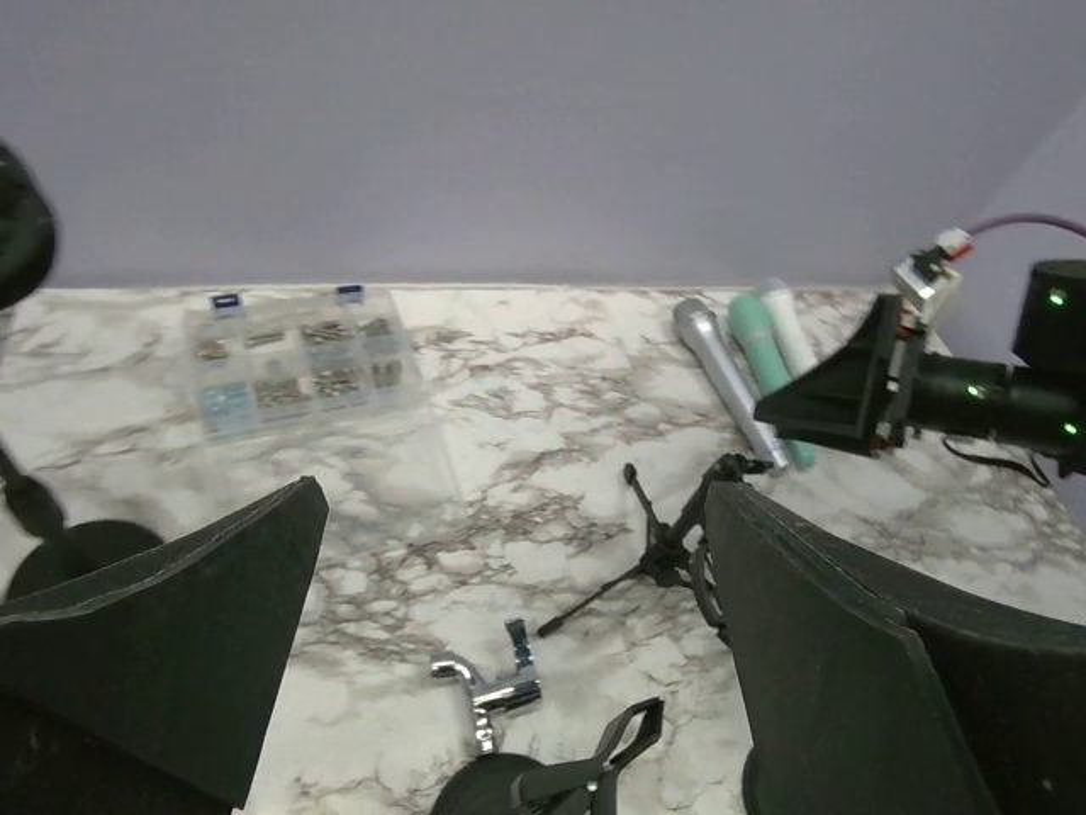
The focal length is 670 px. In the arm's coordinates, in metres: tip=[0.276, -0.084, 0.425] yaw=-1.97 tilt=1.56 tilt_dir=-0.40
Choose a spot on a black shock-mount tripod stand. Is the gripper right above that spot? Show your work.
Black shock-mount tripod stand: pixel (666, 559)
Where the gripper would land: (405, 807)
Offset right in the picture ≈ 0.185 m
Offset up in the picture ≈ 0.175 m
Picture right, in the arm's axes = (cos(yaw), sin(yaw)) = (cos(-1.97), sin(-1.97)) = (-0.389, -0.921)
Picture up, in the arm's axes = (-sin(yaw), cos(yaw)) = (0.921, -0.389)
Move = offset right × picture right + offset up × picture up = 0.185 × (-0.389, -0.921) + 0.175 × (0.921, -0.389) = (0.089, -0.238) m
New position = tip + move = (0.276, -0.084) + (0.089, -0.238) = (0.365, -0.322) m
Distance to move = √(0.089² + (-0.238)²) = 0.254 m
Lined up (within 0.02 m)? 0.254 ≥ 0.02, so no
